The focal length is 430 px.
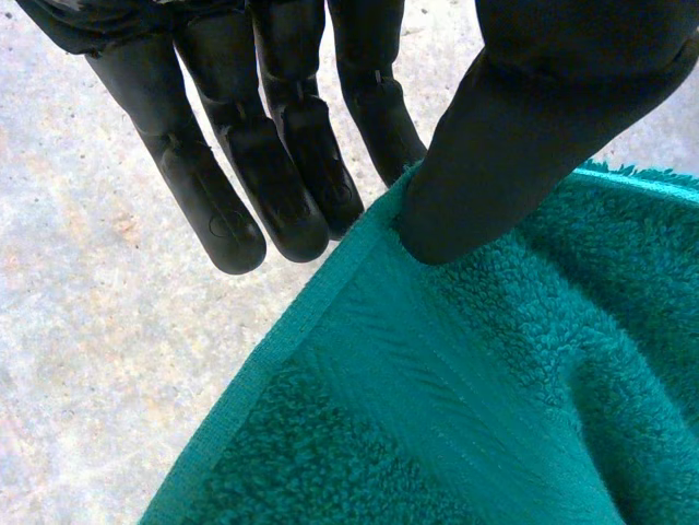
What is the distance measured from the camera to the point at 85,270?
1.928ft

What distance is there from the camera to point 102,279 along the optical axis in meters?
0.59

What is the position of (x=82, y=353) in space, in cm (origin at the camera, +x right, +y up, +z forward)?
(-35.6, -11.6, 56.5)

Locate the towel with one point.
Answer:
(470, 383)

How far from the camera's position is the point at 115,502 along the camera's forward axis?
0.54 metres

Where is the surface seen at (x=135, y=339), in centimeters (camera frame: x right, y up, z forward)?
(-29.5, -10.1, 58.6)

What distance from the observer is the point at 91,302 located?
1.906 ft

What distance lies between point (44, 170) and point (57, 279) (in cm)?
16.0

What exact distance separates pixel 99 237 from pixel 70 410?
23.3 cm

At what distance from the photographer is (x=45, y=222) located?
587 mm

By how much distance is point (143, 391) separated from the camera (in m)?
0.57

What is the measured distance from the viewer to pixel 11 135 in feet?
1.97

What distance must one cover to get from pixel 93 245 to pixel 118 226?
0.136ft

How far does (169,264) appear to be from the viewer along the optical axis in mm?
618

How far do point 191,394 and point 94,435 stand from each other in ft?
0.41
